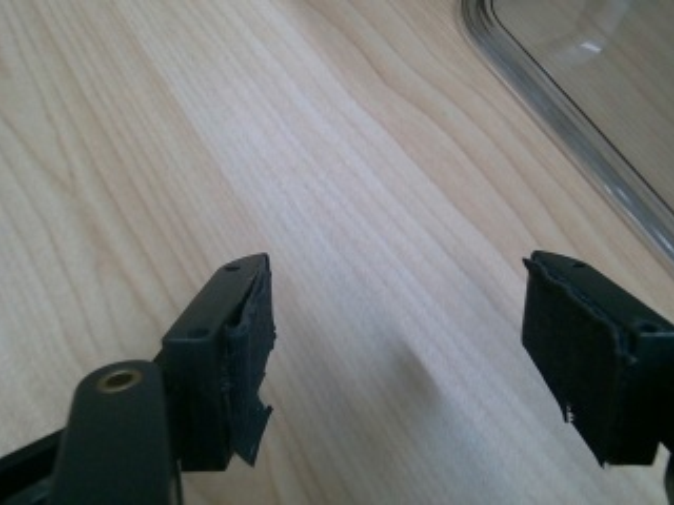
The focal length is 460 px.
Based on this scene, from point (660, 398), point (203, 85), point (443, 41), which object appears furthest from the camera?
point (443, 41)

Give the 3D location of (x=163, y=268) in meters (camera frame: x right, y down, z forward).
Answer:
(-0.046, 0.004, 0.125)

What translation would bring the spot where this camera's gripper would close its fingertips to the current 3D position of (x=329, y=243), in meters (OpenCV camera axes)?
(-0.017, -0.009, 0.026)

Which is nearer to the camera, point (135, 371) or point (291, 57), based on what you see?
point (135, 371)

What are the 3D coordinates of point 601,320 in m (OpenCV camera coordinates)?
(0.041, 0.011, 0.069)

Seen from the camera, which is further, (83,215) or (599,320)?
(83,215)

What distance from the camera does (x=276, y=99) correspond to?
0.508ft

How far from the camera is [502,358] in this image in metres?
0.133

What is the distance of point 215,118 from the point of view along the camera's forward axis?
147 mm

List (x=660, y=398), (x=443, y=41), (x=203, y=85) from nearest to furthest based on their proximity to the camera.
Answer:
1. (x=660, y=398)
2. (x=203, y=85)
3. (x=443, y=41)

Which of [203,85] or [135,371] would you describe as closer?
[135,371]

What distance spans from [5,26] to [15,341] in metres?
0.100

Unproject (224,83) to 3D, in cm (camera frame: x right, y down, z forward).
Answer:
(-3.7, -5.6, 15.3)

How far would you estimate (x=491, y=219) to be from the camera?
0.500 feet

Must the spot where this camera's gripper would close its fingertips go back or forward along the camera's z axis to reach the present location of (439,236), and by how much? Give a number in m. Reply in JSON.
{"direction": "forward", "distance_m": 0.034}

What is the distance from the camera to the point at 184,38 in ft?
0.516

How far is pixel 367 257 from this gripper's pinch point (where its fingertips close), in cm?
2.7

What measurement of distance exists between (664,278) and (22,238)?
20.2 cm

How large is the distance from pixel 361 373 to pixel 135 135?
0.315 ft

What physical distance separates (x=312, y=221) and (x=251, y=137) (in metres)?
0.034

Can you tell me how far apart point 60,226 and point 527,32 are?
0.191m

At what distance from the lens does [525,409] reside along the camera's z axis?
0.129 m

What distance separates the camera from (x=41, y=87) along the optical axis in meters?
0.139

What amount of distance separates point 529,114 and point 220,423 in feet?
0.535

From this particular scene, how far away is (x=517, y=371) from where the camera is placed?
5.22 inches

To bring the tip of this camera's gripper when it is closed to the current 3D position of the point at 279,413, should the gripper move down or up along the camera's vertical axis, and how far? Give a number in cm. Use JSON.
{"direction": "down", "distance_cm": 3.4}

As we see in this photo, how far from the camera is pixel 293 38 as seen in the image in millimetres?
167
